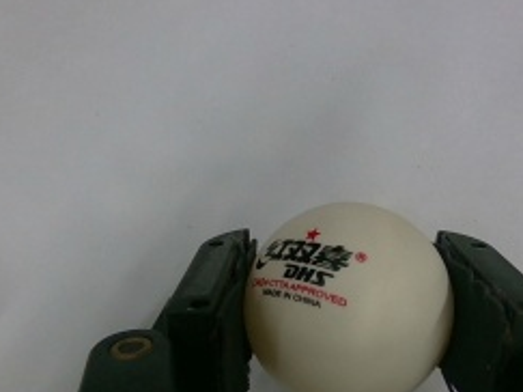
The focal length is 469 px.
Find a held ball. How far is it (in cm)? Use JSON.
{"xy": [349, 306], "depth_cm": 6.7}
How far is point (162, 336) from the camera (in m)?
0.068
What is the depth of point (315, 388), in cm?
7.1
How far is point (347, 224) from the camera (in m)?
0.074
